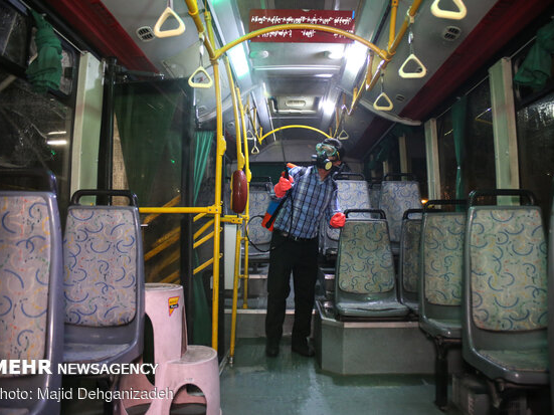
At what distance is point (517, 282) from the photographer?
1.90m

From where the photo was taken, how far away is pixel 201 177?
332 cm

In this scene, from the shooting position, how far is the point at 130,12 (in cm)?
307

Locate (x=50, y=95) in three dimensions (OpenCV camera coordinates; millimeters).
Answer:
(-1923, -948, 2867)

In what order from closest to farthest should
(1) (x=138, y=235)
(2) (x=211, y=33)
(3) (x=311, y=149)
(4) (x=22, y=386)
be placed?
(4) (x=22, y=386) → (1) (x=138, y=235) → (2) (x=211, y=33) → (3) (x=311, y=149)

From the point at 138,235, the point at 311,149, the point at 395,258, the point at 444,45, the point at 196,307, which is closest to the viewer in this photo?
the point at 138,235

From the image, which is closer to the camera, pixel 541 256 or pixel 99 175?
pixel 541 256

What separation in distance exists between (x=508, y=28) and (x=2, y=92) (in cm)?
423

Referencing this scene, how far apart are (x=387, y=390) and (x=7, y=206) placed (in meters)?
2.70

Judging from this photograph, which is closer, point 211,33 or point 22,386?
point 22,386

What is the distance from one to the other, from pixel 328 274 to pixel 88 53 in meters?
3.63

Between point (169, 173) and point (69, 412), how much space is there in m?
1.91

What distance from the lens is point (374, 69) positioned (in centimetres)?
473

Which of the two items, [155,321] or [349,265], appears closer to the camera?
[155,321]

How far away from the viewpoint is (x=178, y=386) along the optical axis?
184 cm

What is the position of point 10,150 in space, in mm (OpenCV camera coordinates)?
(-1914, -411, 2427)

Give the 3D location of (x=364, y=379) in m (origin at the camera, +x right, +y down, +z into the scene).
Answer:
(0.73, 1.44, 2.79)

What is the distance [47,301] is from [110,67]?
3.02m

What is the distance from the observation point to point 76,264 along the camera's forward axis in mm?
1851

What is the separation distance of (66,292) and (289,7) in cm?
394

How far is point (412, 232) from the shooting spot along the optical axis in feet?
11.1

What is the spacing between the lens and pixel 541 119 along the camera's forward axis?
3047 mm

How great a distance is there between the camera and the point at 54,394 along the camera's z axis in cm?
116
